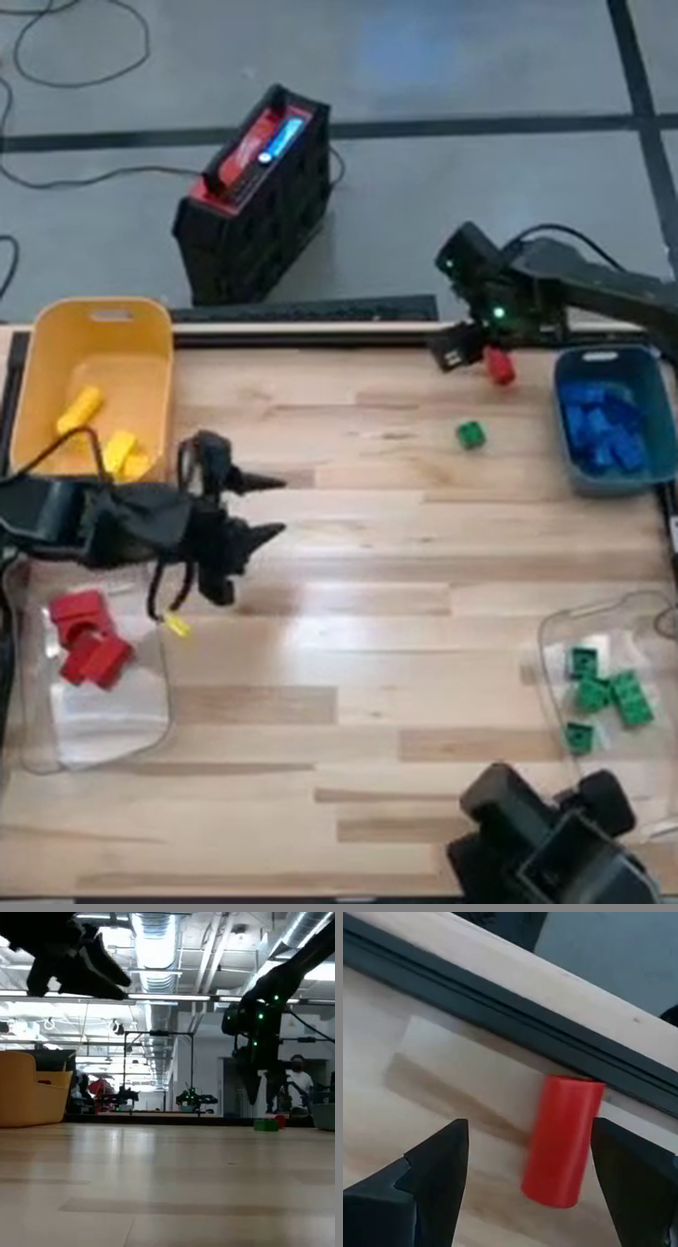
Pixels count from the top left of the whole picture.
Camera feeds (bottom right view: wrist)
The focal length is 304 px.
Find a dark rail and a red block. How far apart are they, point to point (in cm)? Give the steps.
Dark rail: at (505, 1009), depth: about 14.6 cm
Red block: at (562, 1141), depth: about 14.0 cm
Offset across the image: about 6.7 cm
Depth offset = 14.6 - 14.0 = 0.6 cm
Distance = sqrt(offset across the image^2 + depth offset^2) = sqrt(6.7^2 + 0.6^2) = 6.7 cm
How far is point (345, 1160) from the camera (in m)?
0.160
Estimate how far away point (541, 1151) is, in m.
0.144
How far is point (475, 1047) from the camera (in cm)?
16.0
